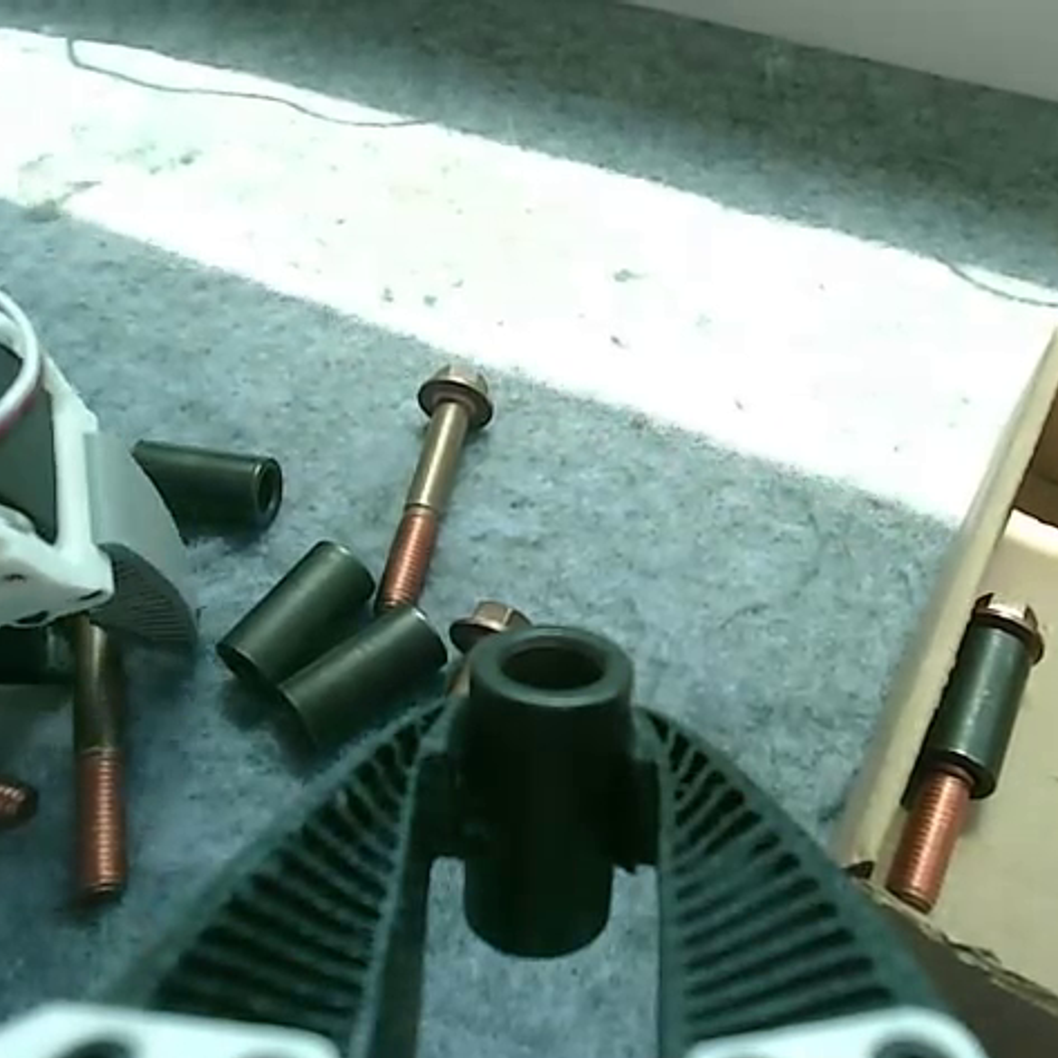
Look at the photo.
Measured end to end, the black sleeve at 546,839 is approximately 3.9 cm.
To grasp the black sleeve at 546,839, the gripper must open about 2.0 cm.
